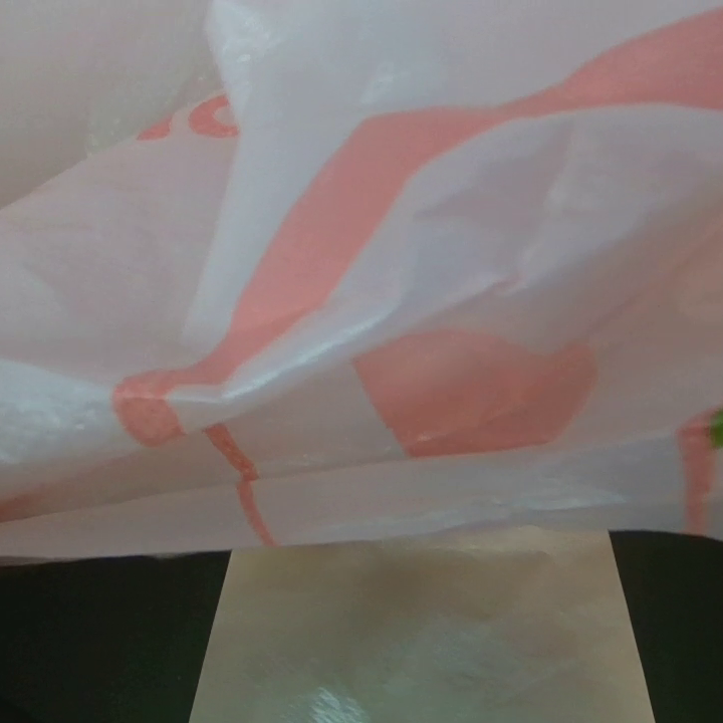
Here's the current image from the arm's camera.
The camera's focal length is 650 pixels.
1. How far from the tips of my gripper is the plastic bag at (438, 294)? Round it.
It's 3 centimetres.
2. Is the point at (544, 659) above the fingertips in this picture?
No.
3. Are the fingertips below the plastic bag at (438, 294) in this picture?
Yes.
